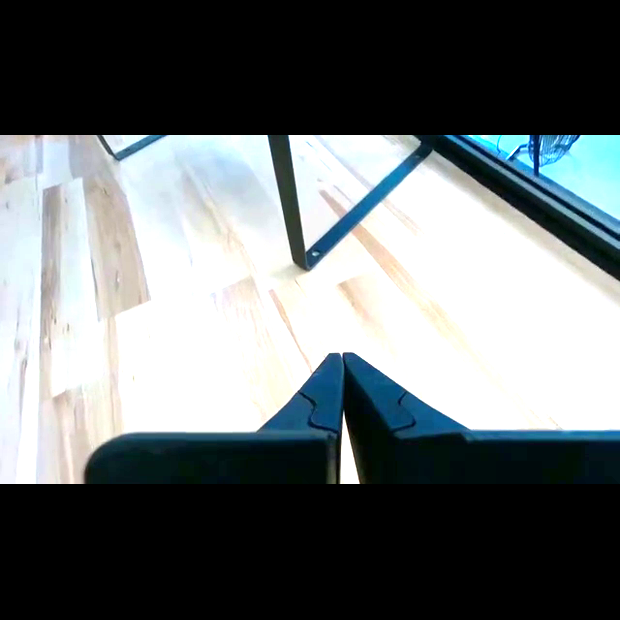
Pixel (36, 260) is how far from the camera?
29.7 centimeters.
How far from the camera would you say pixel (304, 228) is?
29.0 centimeters.
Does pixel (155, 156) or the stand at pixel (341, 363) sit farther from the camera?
Pixel (155, 156).
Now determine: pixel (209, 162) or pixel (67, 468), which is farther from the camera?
Pixel (209, 162).
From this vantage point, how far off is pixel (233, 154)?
37.3 centimeters.
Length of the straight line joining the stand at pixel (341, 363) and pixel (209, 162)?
35.9 centimeters.
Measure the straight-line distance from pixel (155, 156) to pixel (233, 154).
10.1 centimeters.
